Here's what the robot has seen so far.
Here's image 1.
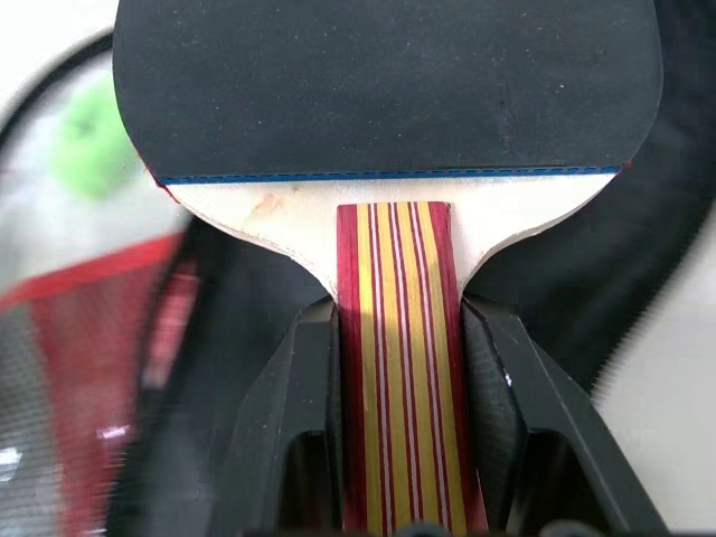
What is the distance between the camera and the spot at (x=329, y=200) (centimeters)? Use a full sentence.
Relative to the camera, the spot at (x=329, y=200) sits at a depth of 10.2 centimeters.
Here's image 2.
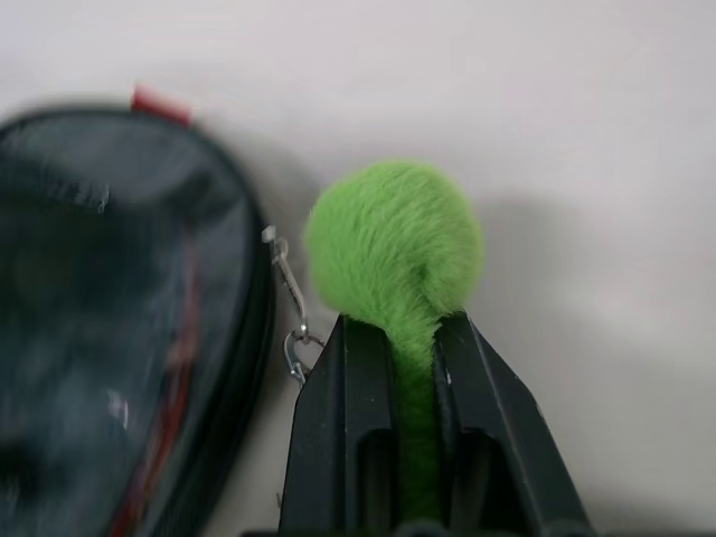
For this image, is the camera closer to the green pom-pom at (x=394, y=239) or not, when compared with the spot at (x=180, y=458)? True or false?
true
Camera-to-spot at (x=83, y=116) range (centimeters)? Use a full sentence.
From the lens, the spot at (x=83, y=116) is about 16.4 centimeters away.
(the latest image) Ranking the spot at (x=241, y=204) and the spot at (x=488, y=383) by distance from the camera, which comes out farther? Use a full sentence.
Depth comparison of the spot at (x=241, y=204) and the spot at (x=488, y=383): the farther is the spot at (x=241, y=204).
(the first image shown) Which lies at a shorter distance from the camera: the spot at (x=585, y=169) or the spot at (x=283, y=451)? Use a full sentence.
Comparing how far the spot at (x=585, y=169) and the spot at (x=283, y=451) are from the camera, the nearer is the spot at (x=283, y=451).
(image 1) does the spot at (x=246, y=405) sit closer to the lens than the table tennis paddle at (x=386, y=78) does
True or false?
true
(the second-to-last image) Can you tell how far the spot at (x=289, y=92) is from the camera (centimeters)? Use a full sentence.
The picture puts the spot at (x=289, y=92) at a depth of 10.7 centimeters.
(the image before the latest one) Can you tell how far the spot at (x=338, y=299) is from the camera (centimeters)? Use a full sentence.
The camera sees the spot at (x=338, y=299) at a depth of 9.0 centimeters.
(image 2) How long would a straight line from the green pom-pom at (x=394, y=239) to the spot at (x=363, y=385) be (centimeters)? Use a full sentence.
Between the green pom-pom at (x=394, y=239) and the spot at (x=363, y=385), the distance is 2.5 centimeters.
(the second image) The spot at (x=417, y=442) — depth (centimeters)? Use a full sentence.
The distance from the camera to the spot at (x=417, y=442) is 6.8 centimeters.
